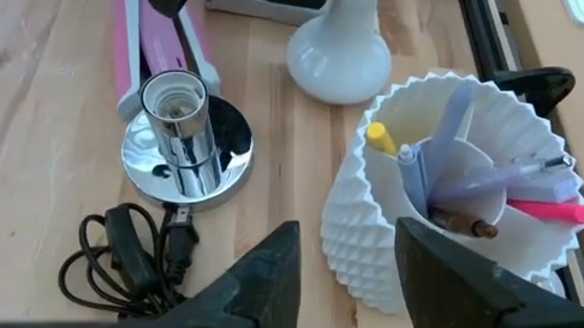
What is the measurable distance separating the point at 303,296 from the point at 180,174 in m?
0.12

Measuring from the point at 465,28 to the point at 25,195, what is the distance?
1.399ft

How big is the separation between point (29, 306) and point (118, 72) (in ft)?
0.58

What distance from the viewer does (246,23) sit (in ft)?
1.25

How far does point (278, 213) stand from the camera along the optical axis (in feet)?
0.97

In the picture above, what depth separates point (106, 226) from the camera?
257mm

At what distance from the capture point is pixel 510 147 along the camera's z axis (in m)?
0.21

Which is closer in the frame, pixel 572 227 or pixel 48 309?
pixel 572 227

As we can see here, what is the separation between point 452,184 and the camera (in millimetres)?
219

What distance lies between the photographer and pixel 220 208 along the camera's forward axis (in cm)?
29.4

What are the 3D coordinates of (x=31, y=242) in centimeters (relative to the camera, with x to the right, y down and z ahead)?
(-17.9, 5.4, 27.1)

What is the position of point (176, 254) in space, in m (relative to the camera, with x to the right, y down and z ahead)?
(-0.075, 0.059, 0.254)

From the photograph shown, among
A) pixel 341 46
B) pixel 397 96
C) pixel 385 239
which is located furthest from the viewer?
pixel 341 46

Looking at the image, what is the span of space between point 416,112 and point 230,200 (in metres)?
0.15

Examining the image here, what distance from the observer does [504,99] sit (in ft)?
0.69

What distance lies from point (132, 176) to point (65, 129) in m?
0.08

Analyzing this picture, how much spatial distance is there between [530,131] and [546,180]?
0.114 ft

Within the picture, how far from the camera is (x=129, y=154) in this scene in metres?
0.29

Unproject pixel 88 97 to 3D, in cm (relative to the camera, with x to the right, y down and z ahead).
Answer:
(-16.6, -5.4, 32.6)

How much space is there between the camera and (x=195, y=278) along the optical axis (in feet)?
0.89

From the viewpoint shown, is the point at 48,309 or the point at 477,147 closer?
the point at 477,147

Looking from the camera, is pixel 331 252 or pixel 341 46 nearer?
pixel 331 252

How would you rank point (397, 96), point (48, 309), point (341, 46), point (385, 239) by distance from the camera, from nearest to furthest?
point (385, 239), point (397, 96), point (48, 309), point (341, 46)
